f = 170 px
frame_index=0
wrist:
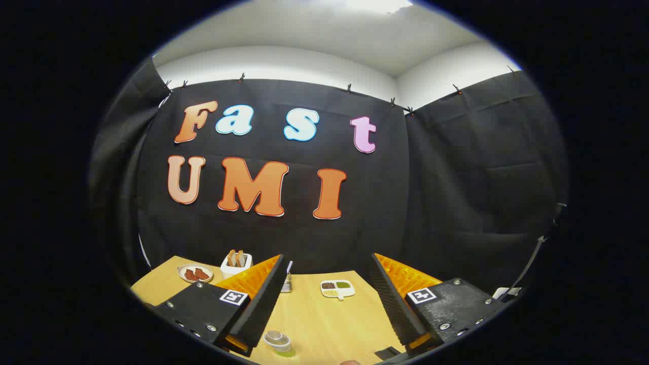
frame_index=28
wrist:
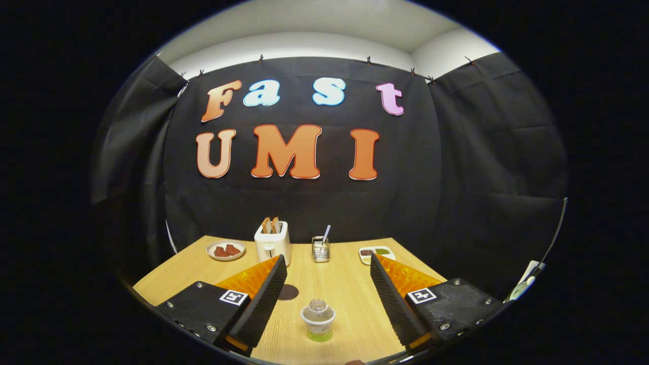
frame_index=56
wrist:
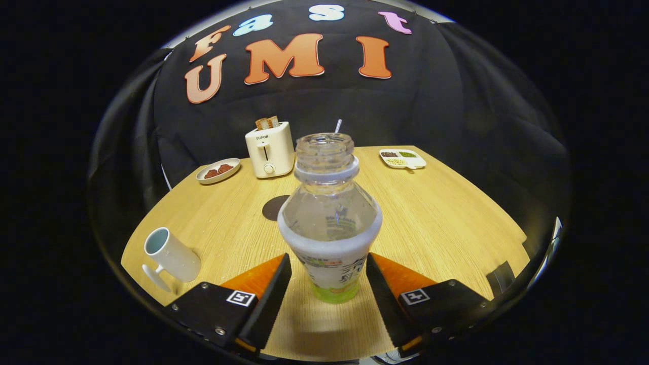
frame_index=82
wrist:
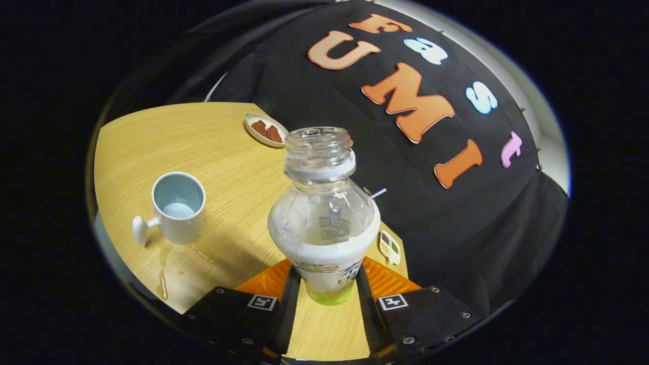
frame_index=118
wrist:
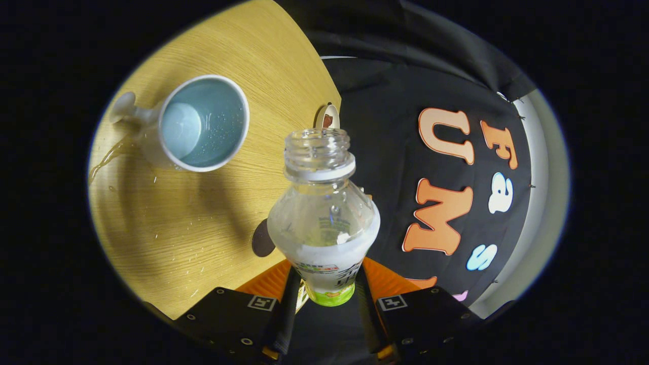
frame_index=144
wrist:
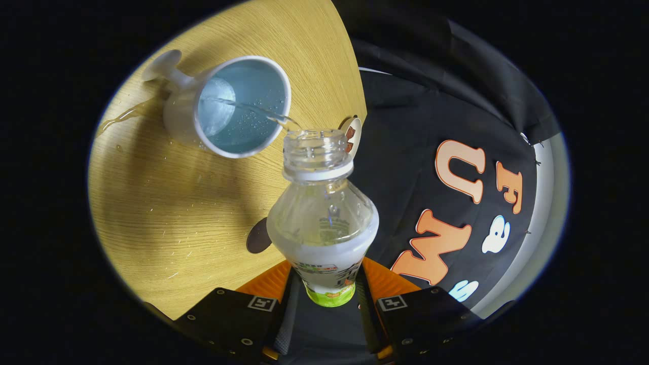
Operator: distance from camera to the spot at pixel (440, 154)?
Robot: about 25.8 inches
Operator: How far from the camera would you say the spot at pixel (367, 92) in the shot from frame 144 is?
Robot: about 31.7 inches
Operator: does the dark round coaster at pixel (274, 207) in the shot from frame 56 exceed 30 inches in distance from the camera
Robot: no
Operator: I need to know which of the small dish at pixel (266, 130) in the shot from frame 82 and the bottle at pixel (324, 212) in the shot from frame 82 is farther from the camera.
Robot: the small dish
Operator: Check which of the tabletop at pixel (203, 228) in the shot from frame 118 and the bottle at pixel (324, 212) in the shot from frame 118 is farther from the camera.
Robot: the tabletop
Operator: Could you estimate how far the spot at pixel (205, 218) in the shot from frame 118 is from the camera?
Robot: about 8.3 inches
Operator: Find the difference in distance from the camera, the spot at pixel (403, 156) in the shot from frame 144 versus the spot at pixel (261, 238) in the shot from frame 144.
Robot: about 13.1 inches
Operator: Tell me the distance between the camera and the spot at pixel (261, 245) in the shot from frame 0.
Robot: about 29.7 inches
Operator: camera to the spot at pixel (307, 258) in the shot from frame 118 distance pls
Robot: about 3.0 inches
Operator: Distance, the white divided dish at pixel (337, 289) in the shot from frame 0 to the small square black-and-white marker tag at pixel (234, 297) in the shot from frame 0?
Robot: about 28.9 inches
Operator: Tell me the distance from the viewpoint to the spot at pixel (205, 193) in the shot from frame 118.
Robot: about 8.3 inches
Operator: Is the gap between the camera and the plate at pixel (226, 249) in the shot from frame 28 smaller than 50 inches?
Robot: yes
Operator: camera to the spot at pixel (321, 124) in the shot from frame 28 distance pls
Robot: about 31.2 inches
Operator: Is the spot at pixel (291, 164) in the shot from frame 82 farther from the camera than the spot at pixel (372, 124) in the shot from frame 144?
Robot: no
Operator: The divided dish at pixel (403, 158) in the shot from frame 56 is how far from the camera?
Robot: about 20.2 inches
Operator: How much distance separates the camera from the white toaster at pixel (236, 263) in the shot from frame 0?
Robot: about 21.8 inches
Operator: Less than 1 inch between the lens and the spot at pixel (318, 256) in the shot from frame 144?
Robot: no
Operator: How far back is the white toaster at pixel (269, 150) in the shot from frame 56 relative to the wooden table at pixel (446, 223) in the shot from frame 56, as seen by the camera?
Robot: about 6.9 inches
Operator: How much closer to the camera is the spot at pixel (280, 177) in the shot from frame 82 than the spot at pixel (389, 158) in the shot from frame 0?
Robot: 18.4 inches
